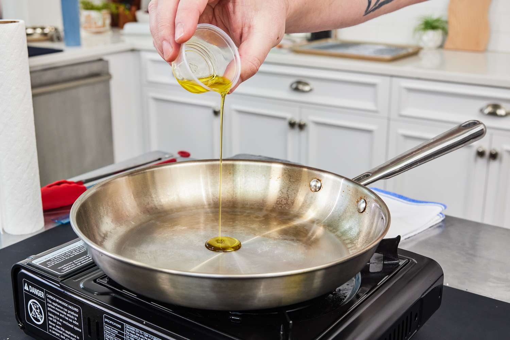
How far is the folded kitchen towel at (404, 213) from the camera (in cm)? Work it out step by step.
Endpoints: (371, 189), (445, 207)
Actual size ≈ 13.9 cm
Size in the image = sqrt((445 - 371)^2 + (207 - 189)^2) = 76 px
Focal length ≈ 560 px
Depth = focal length * actual size / size in the image = 560 * 13.9 / 76 = 102.4 cm
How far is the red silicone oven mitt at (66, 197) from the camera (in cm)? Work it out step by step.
Endpoints: (41, 198), (86, 188)
Actual size ≈ 8.6 cm
Size in the image = sqrt((86 - 41)^2 + (198 - 188)^2) = 46 px
Depth = focal length * actual size / size in the image = 560 * 8.6 / 46 = 104.7 cm
